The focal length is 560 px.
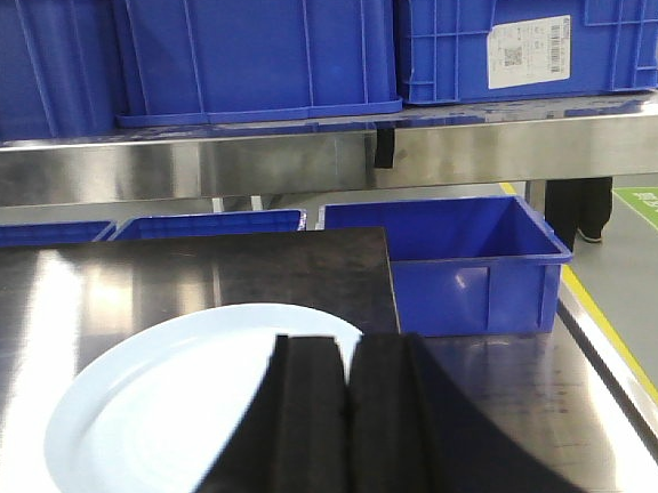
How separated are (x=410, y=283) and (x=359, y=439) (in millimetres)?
1021

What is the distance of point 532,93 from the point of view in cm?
67.8

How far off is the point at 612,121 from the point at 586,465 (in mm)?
554

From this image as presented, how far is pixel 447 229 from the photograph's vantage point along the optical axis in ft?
4.13

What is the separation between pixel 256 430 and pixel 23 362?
382 millimetres

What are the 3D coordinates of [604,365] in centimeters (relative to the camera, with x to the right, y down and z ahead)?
(47.9, 20.7, 98.8)

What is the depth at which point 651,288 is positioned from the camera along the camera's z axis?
1730mm

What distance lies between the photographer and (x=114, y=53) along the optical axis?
2.243 feet

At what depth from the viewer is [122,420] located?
0.33m

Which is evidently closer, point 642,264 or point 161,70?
point 161,70

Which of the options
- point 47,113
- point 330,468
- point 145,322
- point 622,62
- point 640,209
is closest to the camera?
point 330,468

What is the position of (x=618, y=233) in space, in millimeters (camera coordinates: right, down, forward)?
(1057, -48, 2053)

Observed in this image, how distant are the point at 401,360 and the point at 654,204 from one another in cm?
239.8

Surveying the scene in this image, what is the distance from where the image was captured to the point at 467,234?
1.26m

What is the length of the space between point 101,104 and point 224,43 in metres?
0.16

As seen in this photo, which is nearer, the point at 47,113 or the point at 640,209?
the point at 47,113

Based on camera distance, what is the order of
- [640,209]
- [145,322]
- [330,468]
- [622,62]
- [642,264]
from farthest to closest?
1. [640,209]
2. [642,264]
3. [622,62]
4. [145,322]
5. [330,468]

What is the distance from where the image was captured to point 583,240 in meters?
2.07

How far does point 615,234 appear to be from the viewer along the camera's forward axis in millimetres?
2049

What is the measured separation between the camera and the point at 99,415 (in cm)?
32.7

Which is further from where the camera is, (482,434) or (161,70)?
(161,70)

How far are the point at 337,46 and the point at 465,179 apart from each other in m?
0.24

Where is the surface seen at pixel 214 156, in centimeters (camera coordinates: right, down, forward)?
(-10.9, -8.5, 53.7)
